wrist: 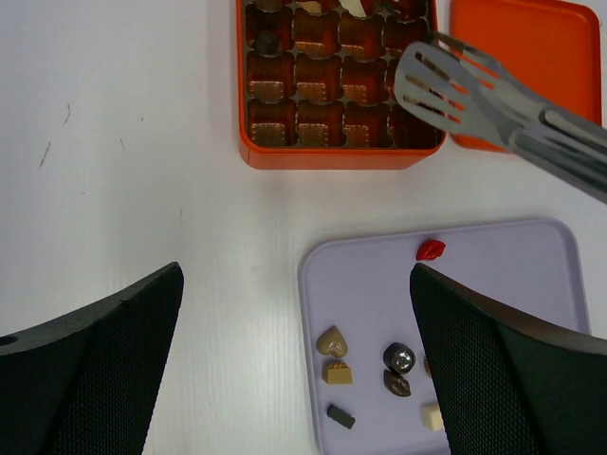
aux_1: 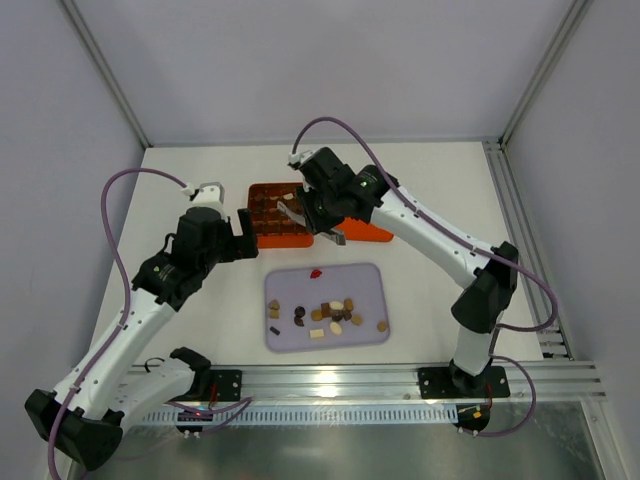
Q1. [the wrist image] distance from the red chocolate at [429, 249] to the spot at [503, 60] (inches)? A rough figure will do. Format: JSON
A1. {"value_in": 9}

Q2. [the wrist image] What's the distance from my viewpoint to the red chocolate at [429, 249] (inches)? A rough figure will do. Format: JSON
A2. {"value_in": 15}

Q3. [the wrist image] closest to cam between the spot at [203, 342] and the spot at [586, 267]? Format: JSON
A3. {"value": "spot at [203, 342]"}

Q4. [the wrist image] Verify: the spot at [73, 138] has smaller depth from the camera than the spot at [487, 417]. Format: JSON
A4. {"value": false}

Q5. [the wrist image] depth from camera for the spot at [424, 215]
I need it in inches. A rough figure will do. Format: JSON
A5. {"value_in": 15}

